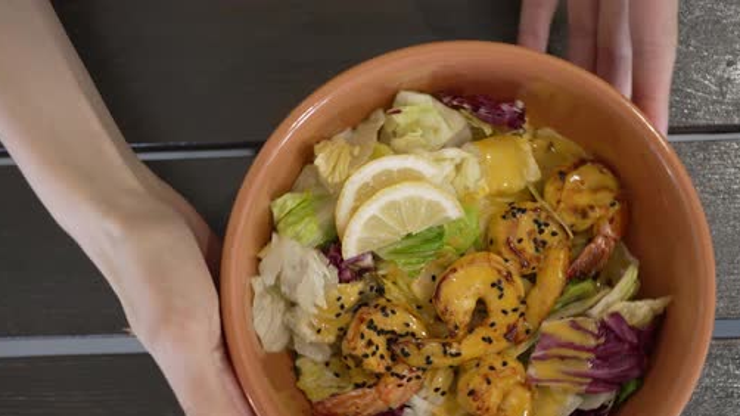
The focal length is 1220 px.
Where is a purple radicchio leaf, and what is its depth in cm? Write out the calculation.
Position in the image: (488, 109)
Opposite edges: (438, 96), (524, 118)
Size in pixels = sqrt((524 - 438)^2 + (118 - 96)^2) = 89 px
Real size: about 4.3 cm
Distance from the camera = focal length * real size / size in pixels = 1220 * 4.3 / 89 = 58.9 cm
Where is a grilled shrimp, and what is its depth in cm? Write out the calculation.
Position in the image: (465, 313)
Opposite edges: (422, 366), (510, 270)
Size in pixels = sqrt((510 - 422)^2 + (366 - 270)^2) = 130 px
Real size: about 6.1 cm
Distance from the camera = focal length * real size / size in pixels = 1220 * 6.1 / 130 = 57.2 cm
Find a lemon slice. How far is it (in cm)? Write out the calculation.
Position in the image: (397, 216)
Opposite edges: (342, 238), (451, 195)
Size in pixels = sqrt((451 - 342)^2 + (238 - 195)^2) = 117 px
Real size: about 5.5 cm
Distance from the camera = focal length * real size / size in pixels = 1220 * 5.5 / 117 = 57.4 cm
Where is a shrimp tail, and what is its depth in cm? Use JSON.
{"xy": [369, 400], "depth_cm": 57.5}
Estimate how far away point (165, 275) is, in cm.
55.0
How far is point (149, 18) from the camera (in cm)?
68.2
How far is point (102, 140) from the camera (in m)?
0.61
